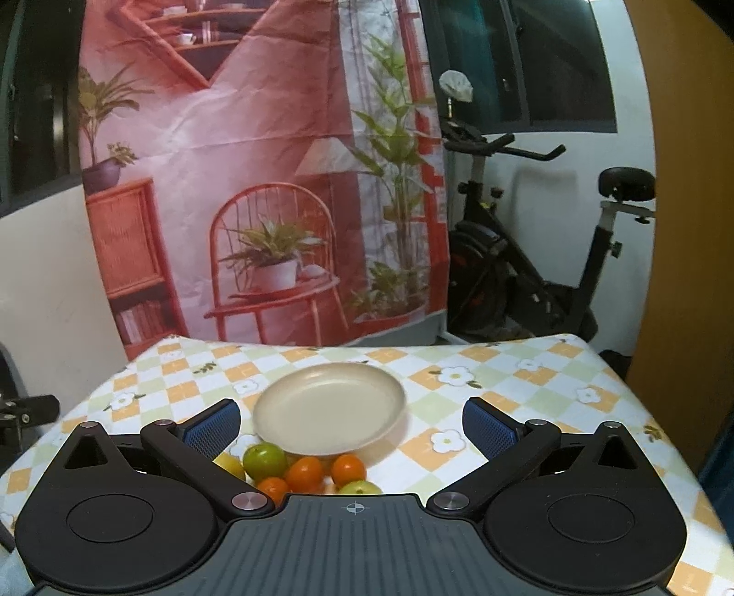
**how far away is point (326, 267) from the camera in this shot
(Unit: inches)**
Approx. 44.7 in

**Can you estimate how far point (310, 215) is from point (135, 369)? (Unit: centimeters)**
Approx. 70.0 cm

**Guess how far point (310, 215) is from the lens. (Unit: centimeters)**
Approx. 105.0 cm

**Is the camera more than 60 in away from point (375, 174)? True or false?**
False

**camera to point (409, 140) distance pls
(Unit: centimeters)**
Approx. 113.4 cm

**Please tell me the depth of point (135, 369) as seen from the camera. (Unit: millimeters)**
Approx. 603 mm

